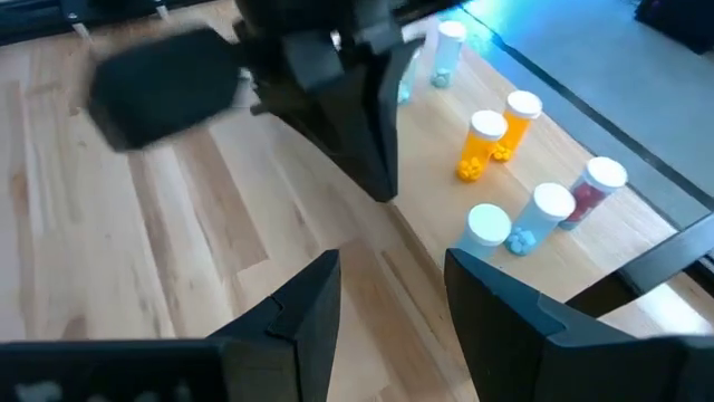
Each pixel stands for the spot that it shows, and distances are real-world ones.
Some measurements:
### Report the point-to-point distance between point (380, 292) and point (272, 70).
Straight-line distance, point (380, 292) to point (272, 70): 8 inches.

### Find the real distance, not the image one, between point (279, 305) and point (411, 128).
Measured point to point, point (279, 305) and point (411, 128) are 12 inches apart.

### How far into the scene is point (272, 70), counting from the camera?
The camera's distance to point (272, 70) comes out to 6 inches.

